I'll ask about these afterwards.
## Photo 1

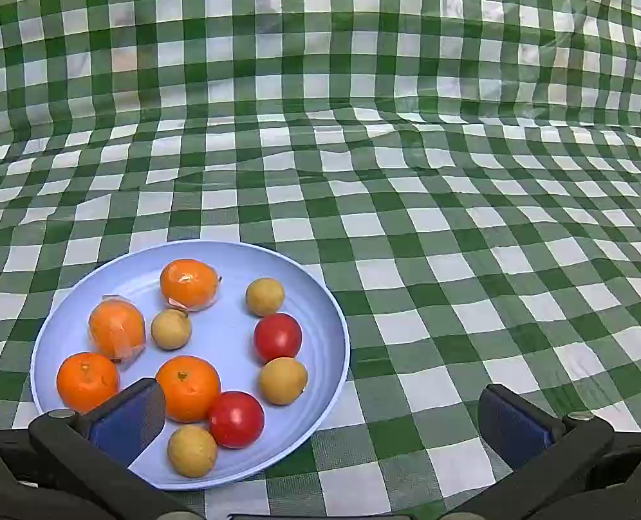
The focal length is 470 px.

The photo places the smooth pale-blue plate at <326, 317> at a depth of 30.6cm.
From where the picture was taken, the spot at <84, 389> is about 24.0cm away.
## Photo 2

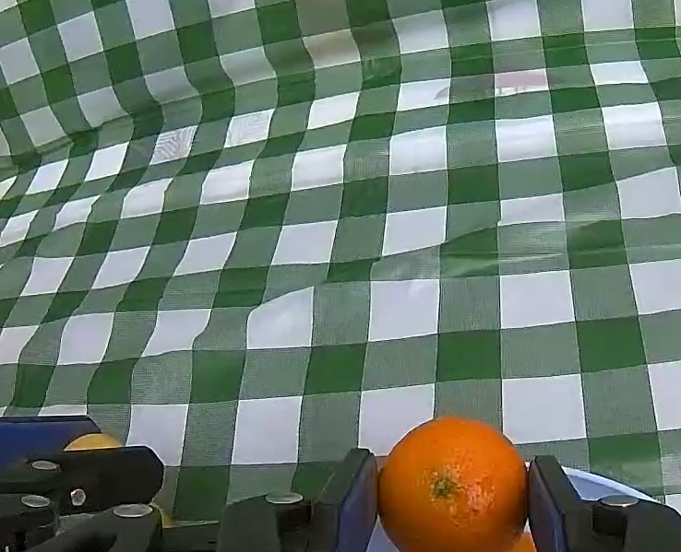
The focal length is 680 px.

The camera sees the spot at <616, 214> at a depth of 31.8cm.
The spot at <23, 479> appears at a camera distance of 15.6cm.
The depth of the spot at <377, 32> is 43.5cm.
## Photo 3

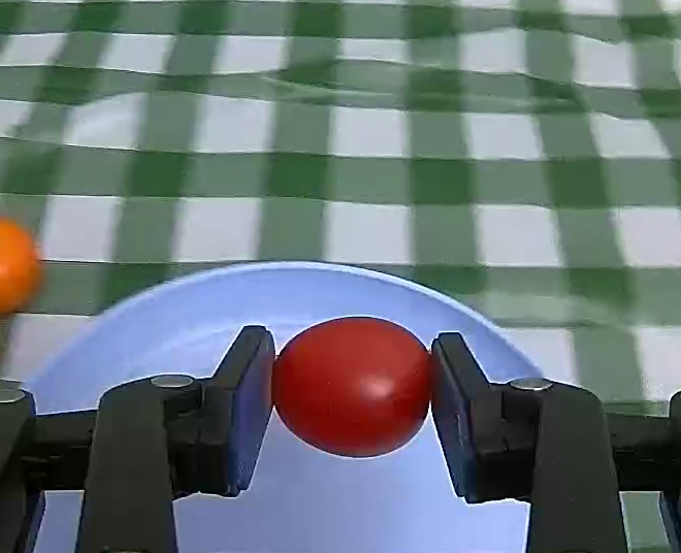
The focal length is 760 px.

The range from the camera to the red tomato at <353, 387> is 13.7cm.
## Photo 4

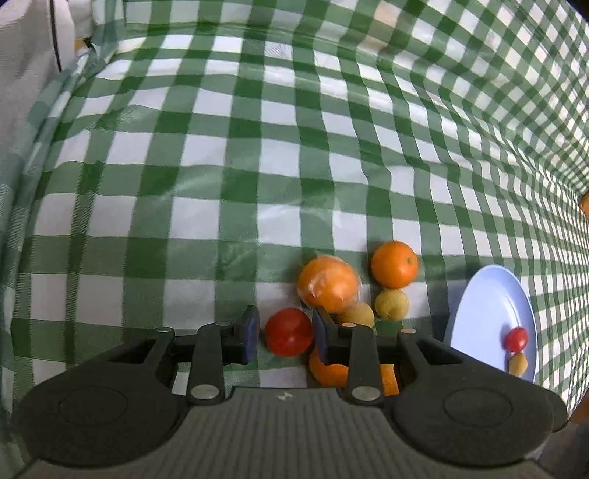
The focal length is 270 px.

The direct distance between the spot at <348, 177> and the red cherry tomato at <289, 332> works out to 14.3cm.
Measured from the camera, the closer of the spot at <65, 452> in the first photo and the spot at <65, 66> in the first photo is the spot at <65, 452> in the first photo.
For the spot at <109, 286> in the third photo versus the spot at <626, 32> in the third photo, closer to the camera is the spot at <109, 286> in the third photo.
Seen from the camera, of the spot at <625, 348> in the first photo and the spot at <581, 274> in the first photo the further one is the spot at <581, 274> in the first photo.
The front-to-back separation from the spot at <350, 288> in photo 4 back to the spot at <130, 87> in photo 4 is 2.9cm.
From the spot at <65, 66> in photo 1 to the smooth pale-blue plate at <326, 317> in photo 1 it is 47.8cm.
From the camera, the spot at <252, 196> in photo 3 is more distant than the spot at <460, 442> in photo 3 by 21.0cm.
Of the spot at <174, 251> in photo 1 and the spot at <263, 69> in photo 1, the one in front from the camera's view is the spot at <174, 251> in photo 1.
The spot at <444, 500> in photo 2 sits 12.5cm from the camera.
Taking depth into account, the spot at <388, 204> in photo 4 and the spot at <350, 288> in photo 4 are 10.6cm apart.
